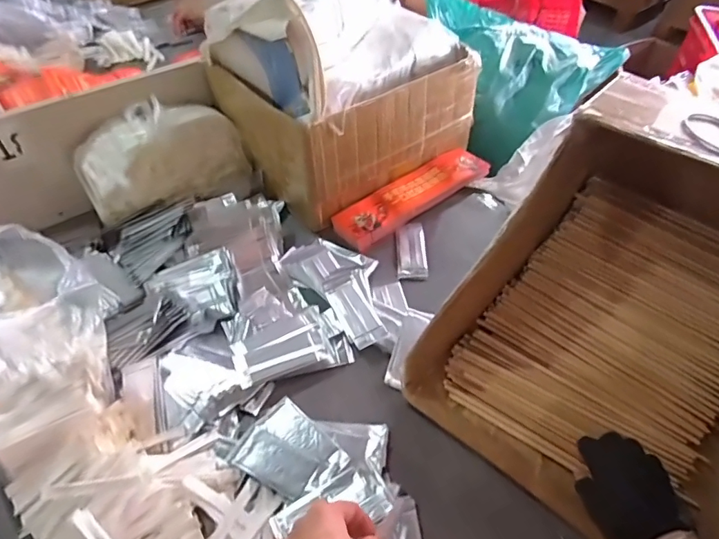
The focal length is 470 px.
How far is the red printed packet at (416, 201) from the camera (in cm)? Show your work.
Edge pixels: (341, 238), (474, 155)
Actual size ≈ 29.8 cm
Size in pixels = √((474 − 341)² + (238 − 155)²) = 157 px
Distance = focal length × actual size / size in pixels = 470 × 29.8 / 157 = 89.2 cm
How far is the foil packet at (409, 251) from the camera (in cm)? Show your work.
Edge pixels: (409, 223), (413, 280)
Actual size ≈ 9.9 cm
Size in pixels = √((413 − 409)² + (280 − 223)²) = 57 px
Distance = focal length × actual size / size in pixels = 470 × 9.9 / 57 = 81.6 cm
